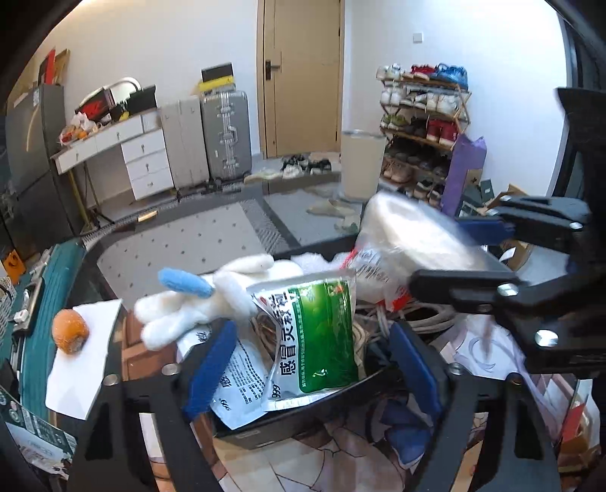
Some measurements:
the point at (121, 214) depth from viewpoint: 1.40m
the point at (251, 381) depth from viewpoint: 0.12m
the point at (446, 152) depth from viewpoint: 1.29m
the point at (255, 86) depth from viewpoint: 1.67m
the point at (431, 329) depth from viewpoint: 0.13m
the point at (141, 297) depth from viewpoint: 0.78m
estimated depth of the point at (481, 229): 0.11m
